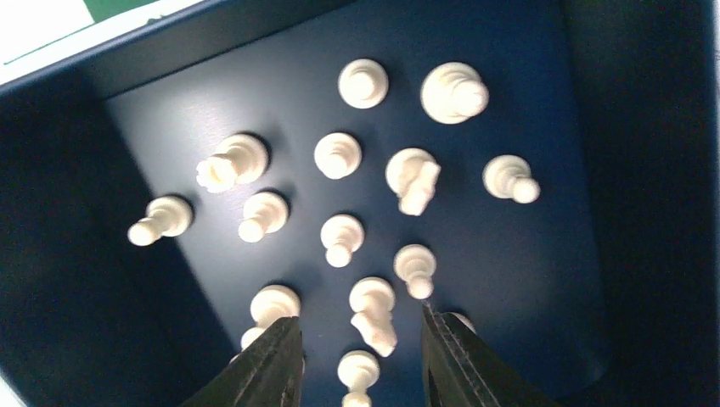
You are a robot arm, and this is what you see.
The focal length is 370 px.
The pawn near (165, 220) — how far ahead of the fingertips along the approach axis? 44 millimeters from the fingertips.
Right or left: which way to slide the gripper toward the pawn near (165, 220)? Confirmed: left.
